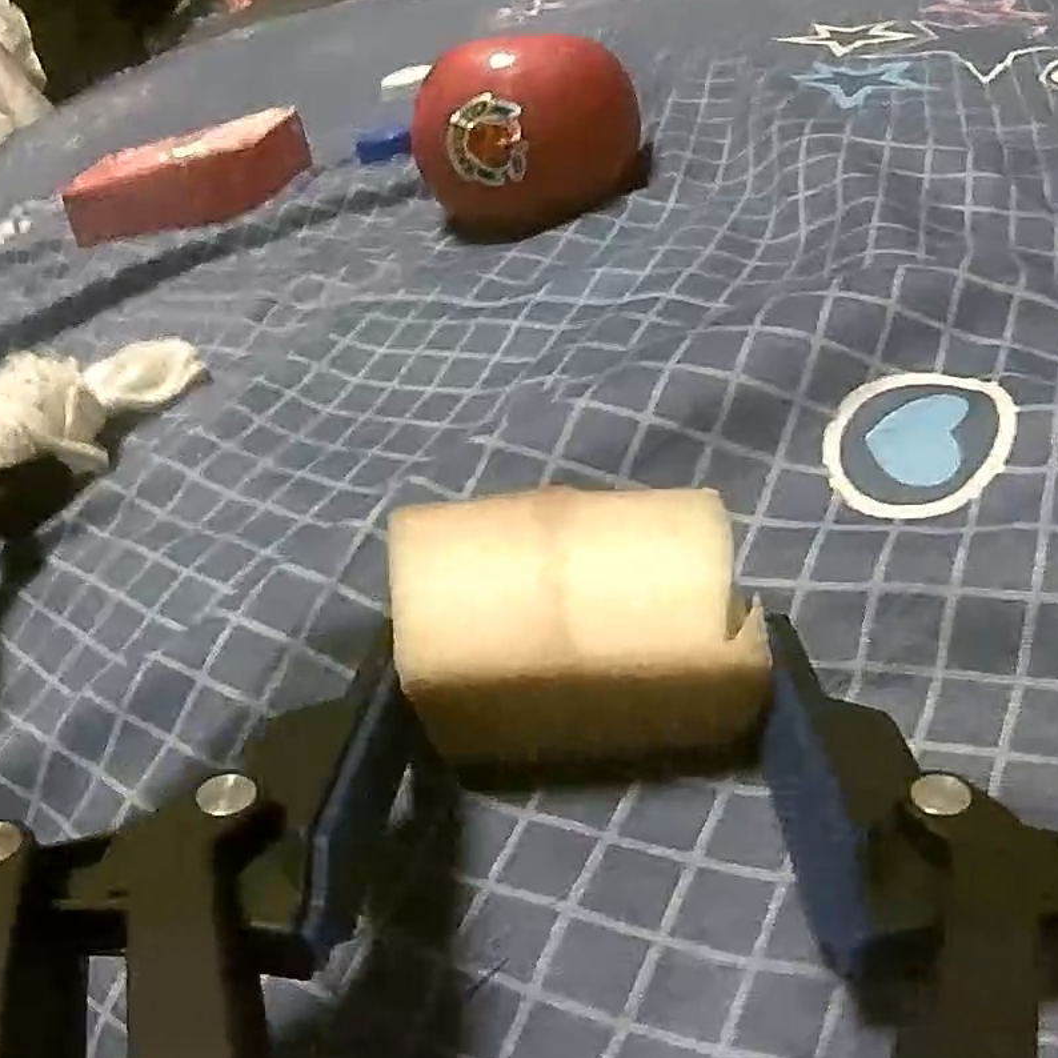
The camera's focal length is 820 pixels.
the pale foam block at pixel (558, 622) grasp width = 48 mm
measured depth of the pale foam block at pixel (558, 622) = 101 mm
